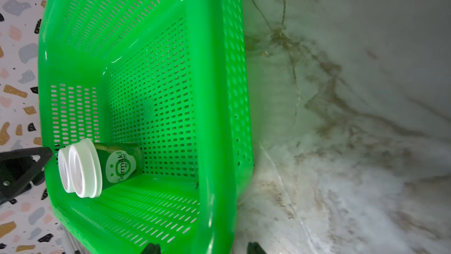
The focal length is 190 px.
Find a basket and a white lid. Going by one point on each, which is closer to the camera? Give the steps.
Basket: pixel (143, 68), depth ≈ 26.7 cm
White lid: pixel (85, 169), depth ≈ 21.5 cm
Comparison: 21.5 < 26.7
Closer: white lid
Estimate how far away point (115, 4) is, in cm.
22.3
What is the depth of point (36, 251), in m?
0.684
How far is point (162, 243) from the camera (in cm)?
13.5
